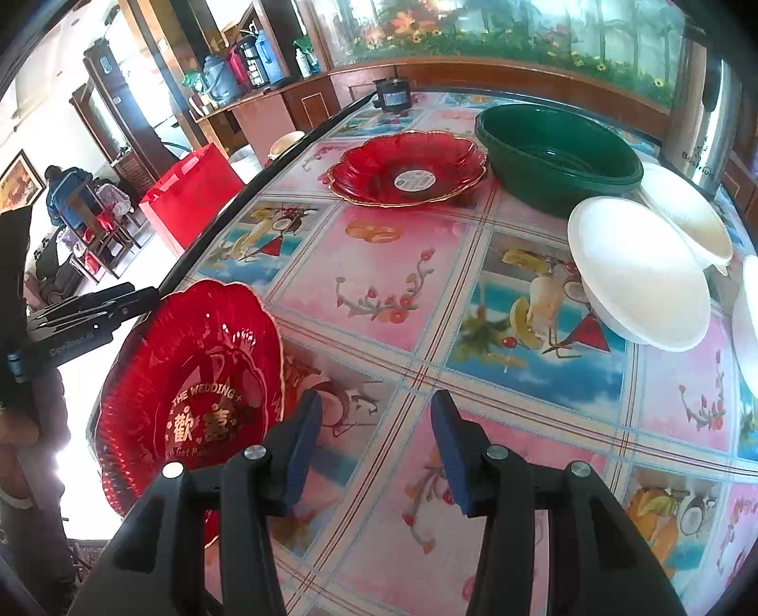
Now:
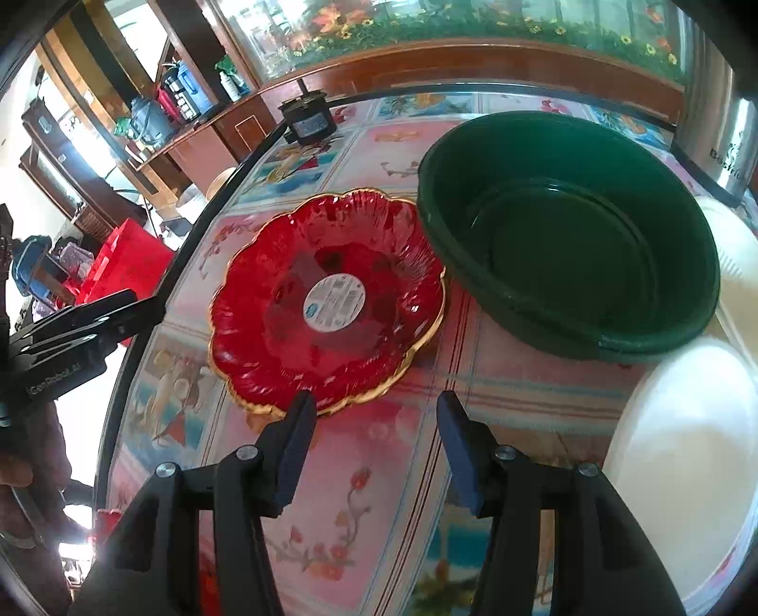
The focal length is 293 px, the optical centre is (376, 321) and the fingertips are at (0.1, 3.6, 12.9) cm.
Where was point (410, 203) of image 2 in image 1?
[469, 140]
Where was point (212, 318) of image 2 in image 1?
[323, 182]
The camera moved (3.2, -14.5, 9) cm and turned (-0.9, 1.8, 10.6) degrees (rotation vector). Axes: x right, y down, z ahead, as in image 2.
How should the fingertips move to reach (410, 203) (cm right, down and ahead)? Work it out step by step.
Same point in image 1: (469, 140)
Lens distortion: too large to triangulate
Depth by eye: about 17.7 cm
Right of the camera: about 2.2 cm
Down from the camera: about -7.6 cm
Offset = (right, down, depth) - fingertips = (2.2, -7.6, 17.7) - (0.1, 3.6, 12.9) = (2.1, -11.2, 4.8) cm
If I closed now, would that point be between the fingertips? no
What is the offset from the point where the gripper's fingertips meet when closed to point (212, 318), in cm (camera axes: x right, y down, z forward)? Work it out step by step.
Same point in image 1: (323, 182)
Lens distortion: too large to triangulate
Depth by eye: about 17.6 cm
Right of the camera: about -11.2 cm
Down from the camera: about -0.2 cm
Offset = (right, down, depth) - fingertips = (-11.2, -0.2, 17.6) - (0.1, 3.6, 12.9) = (-11.3, -3.8, 4.7) cm
If I closed now, would that point be between the fingertips? no
